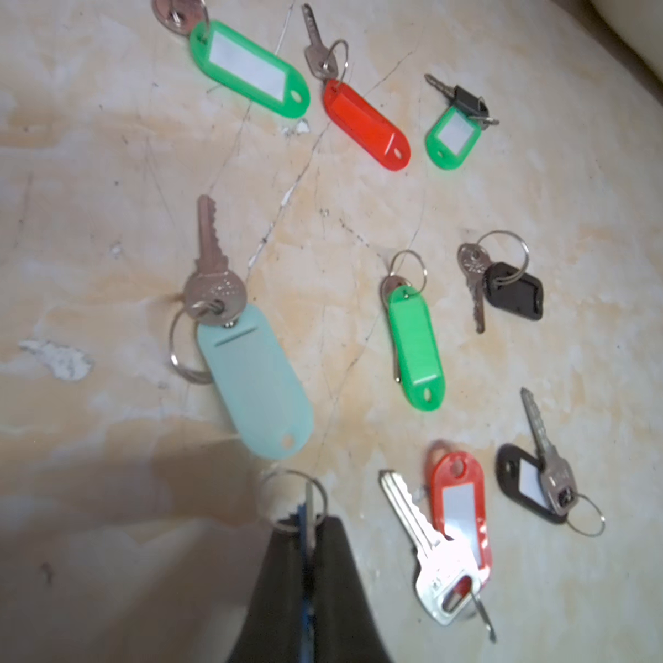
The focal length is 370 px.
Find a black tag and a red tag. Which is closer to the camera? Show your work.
Black tag: at (518, 298), depth ≈ 19.0 cm
Red tag: at (349, 111), depth ≈ 16.3 cm
Depths: 16.3 < 19.0
Closer: red tag
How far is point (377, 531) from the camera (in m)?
0.128
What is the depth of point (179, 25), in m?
0.134
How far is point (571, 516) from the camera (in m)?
0.177
